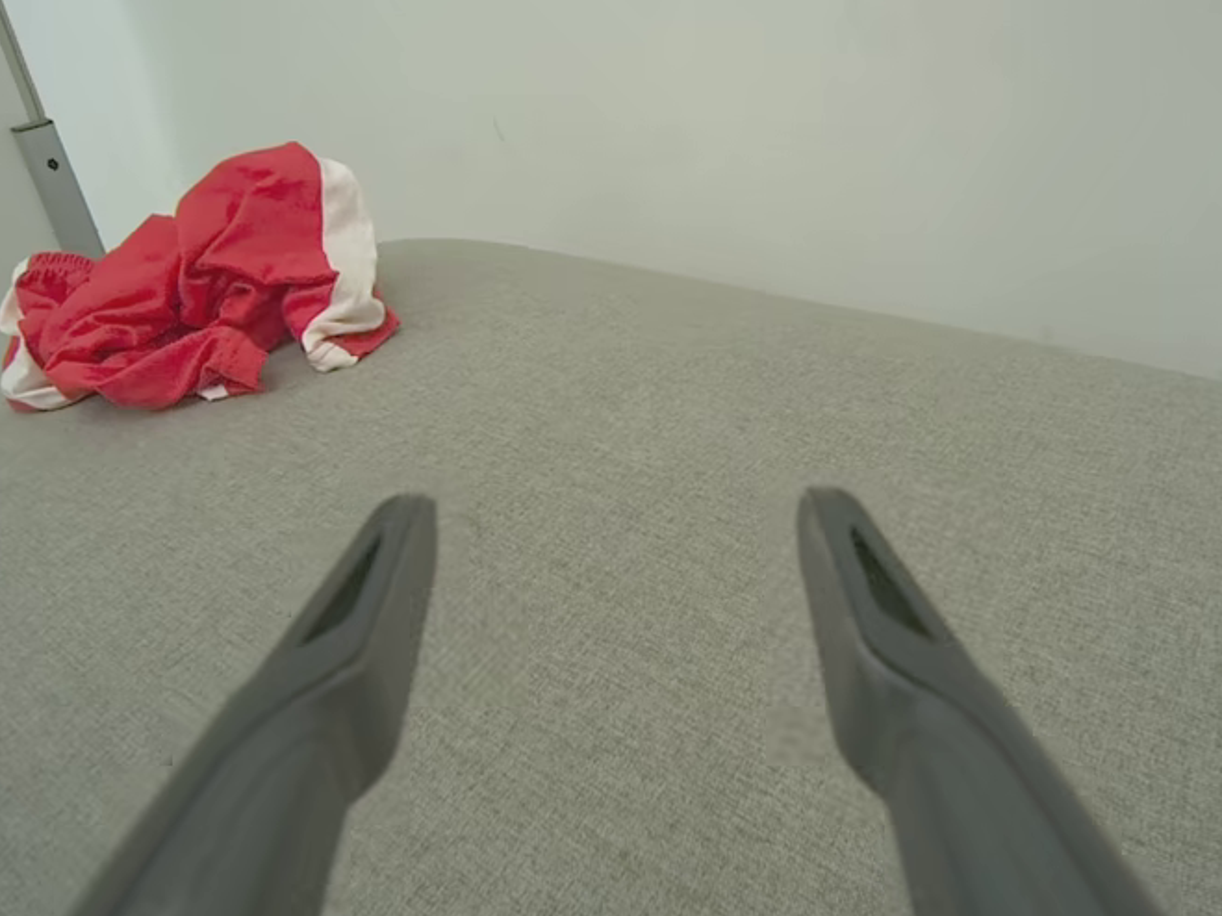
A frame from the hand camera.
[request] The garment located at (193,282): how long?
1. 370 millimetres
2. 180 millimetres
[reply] 2
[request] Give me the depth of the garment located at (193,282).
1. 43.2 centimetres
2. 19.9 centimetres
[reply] 1
